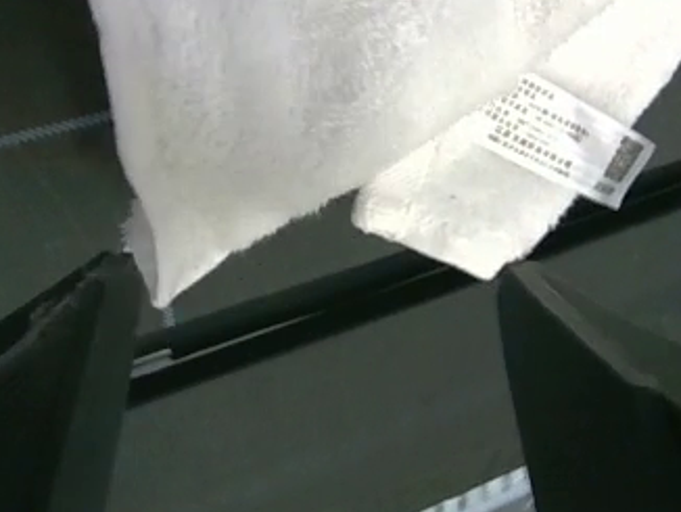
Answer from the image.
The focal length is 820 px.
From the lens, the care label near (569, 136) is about 24.8 centimetres away.
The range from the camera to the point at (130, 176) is 14.7 centimetres.
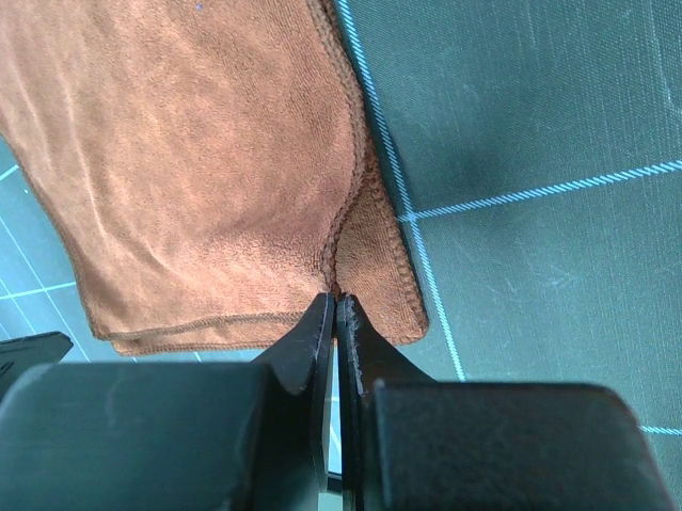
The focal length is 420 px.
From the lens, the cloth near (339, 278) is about 21.3 centimetres away.
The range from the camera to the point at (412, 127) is 16.4 centimetres.
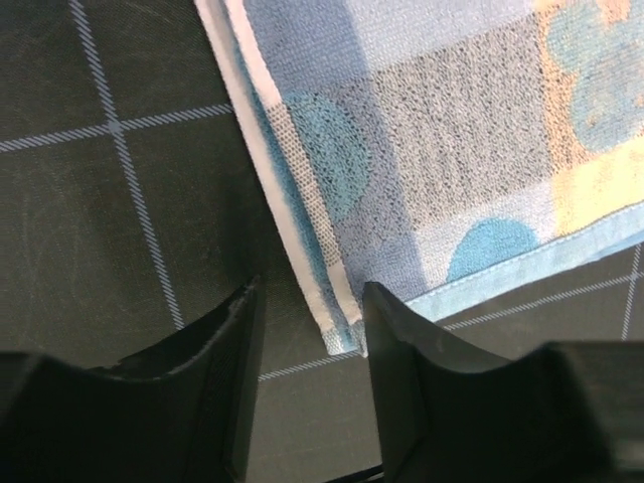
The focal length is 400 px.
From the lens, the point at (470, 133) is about 15.0 centimetres away.
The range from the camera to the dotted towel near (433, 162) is 15.0 centimetres.
